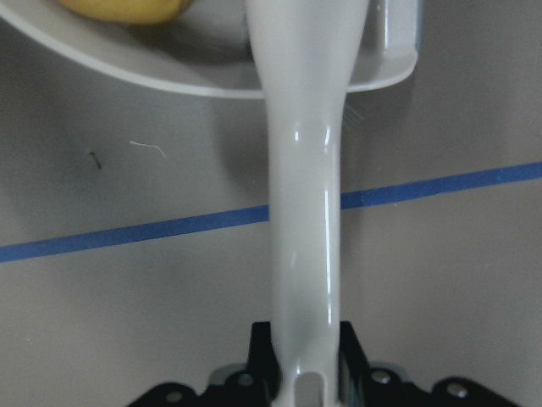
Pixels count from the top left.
Input: Quick one: depth of pixel column 72, row 349 in millimetres? Roughly is fine. Leave out the unit.
Output: 246
Input: I'm wondering how far pixel column 248, row 392 is from pixel column 42, row 391. I need it in millimetres. Roughly is fine. Leave out the unit.
Output: 226
Input: Give a pixel on a white brush handle, and its distance along the optical axis in millimetres. Don't guess: give skip if it isn't shown.
Output: column 305, row 211, 125 mm
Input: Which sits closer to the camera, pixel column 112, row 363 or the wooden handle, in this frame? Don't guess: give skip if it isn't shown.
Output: skip
